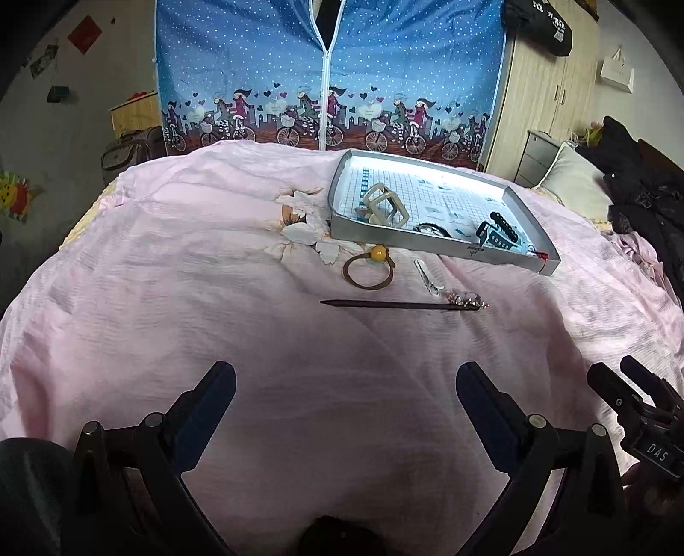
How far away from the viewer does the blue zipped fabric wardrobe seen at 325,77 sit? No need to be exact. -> 76 cm
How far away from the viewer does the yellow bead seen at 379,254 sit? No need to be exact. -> 28 cm
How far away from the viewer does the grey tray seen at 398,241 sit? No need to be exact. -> 30 cm
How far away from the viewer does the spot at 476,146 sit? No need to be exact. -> 101 cm
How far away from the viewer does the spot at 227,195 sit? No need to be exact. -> 31 cm
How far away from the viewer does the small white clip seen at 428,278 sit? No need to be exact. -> 28 cm
